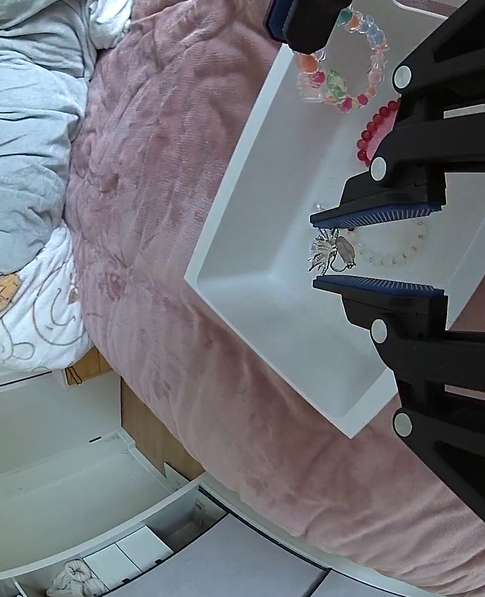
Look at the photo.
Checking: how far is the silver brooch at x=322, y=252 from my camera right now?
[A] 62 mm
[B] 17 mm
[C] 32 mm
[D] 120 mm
D
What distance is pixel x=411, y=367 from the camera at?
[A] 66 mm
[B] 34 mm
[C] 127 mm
A
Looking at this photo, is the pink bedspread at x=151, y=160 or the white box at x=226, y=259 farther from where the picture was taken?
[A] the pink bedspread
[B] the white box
A
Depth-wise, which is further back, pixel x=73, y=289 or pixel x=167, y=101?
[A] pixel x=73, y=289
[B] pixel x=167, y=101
A
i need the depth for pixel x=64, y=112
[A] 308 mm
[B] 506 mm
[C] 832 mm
B
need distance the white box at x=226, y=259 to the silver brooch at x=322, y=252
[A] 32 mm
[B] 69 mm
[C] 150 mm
C
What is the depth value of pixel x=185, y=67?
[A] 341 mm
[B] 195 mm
A
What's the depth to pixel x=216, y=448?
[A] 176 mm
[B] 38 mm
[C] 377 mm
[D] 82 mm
C
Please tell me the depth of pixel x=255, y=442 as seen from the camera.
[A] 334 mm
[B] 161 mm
A
